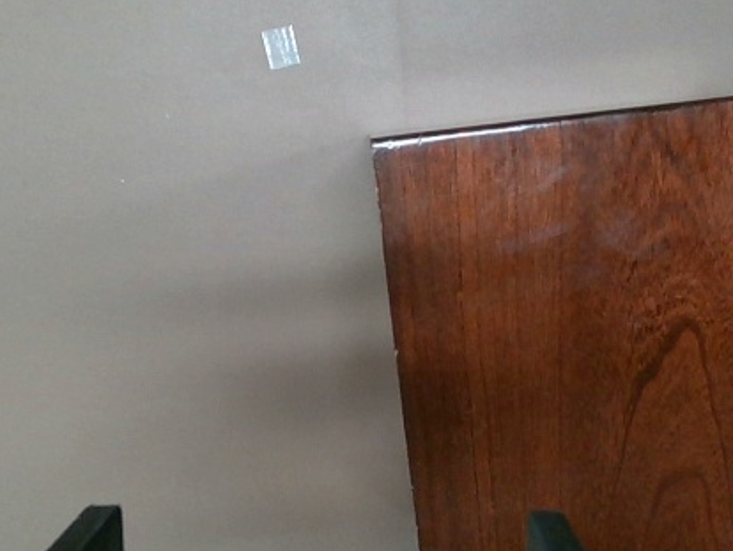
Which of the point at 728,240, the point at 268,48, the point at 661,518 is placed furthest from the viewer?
the point at 268,48

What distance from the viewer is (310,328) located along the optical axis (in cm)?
57.9

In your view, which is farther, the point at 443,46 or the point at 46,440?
the point at 46,440

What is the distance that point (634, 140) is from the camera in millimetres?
344

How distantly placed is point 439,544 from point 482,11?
1.266ft

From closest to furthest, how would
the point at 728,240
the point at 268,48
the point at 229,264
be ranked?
the point at 728,240 → the point at 268,48 → the point at 229,264

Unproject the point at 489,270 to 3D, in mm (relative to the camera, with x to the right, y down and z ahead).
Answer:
(64, -3, 356)

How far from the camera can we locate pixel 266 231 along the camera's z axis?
56.2cm

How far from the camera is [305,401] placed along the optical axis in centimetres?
59.3

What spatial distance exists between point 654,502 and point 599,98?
312mm

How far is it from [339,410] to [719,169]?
1.191 feet

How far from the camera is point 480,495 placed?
1.254ft

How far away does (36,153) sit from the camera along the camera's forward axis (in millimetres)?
547

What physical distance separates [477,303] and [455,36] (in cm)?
26.5

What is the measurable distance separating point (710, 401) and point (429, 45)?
326 mm

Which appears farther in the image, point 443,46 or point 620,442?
point 443,46

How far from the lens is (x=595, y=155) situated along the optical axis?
0.34 metres

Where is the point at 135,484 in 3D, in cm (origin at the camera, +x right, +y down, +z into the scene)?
(-20.4, 18.5, 60.8)

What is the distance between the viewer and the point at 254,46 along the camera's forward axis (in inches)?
20.94

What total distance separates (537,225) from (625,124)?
0.07 metres

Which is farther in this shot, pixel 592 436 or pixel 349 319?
pixel 349 319

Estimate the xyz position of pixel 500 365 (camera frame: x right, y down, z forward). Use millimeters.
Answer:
(71, 48, 367)

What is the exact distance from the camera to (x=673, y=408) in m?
0.37
